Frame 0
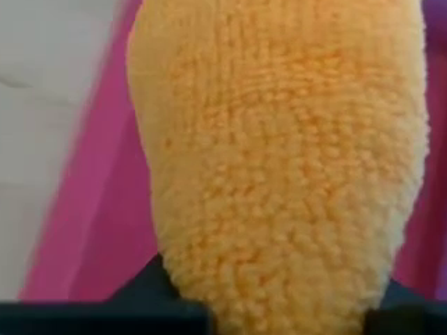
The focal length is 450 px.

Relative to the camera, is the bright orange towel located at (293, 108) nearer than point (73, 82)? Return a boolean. True
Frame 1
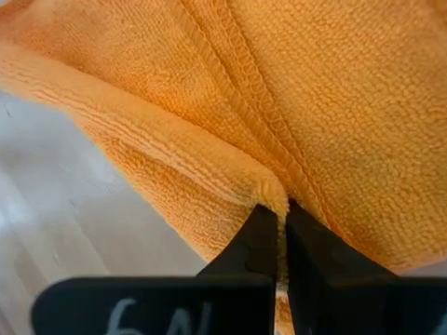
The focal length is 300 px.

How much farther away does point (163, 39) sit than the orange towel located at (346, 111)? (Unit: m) 0.034
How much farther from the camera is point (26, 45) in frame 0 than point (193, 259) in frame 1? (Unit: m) 0.083
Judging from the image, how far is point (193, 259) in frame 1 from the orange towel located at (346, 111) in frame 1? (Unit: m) 0.104
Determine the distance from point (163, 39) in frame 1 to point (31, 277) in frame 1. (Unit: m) 0.266
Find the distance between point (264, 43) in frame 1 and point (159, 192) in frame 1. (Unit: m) 0.071
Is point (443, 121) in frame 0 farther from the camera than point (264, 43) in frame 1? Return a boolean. True
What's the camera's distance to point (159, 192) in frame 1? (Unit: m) 0.128
